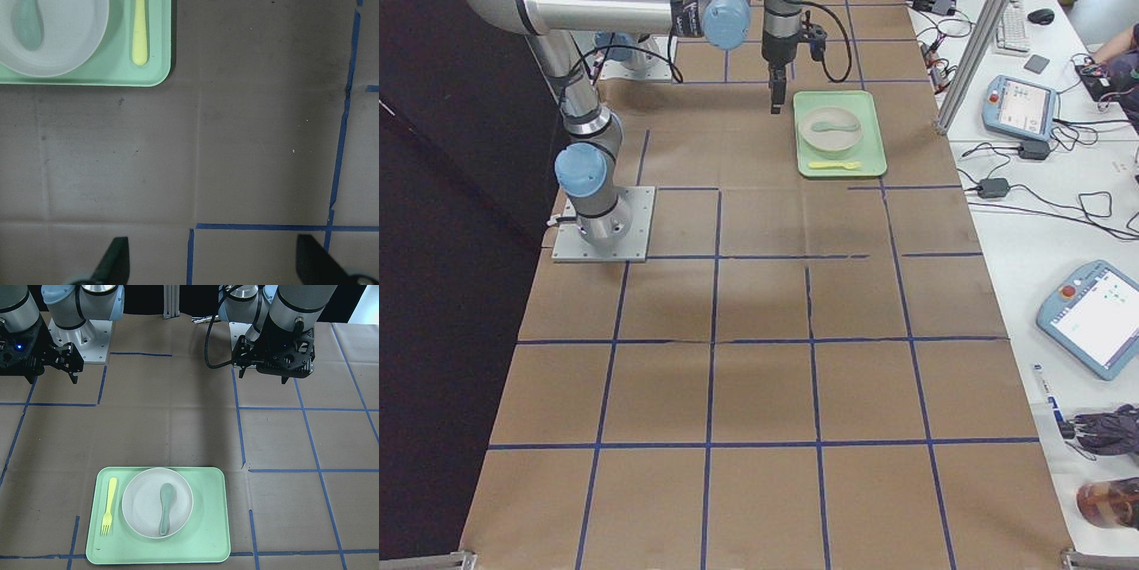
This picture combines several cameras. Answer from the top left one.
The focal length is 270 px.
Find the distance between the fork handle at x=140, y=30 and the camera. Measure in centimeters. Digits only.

40.3

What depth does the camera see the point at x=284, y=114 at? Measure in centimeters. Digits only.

43.4

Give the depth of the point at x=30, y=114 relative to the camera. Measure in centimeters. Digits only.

42.8

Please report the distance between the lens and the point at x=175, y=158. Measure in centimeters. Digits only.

44.5

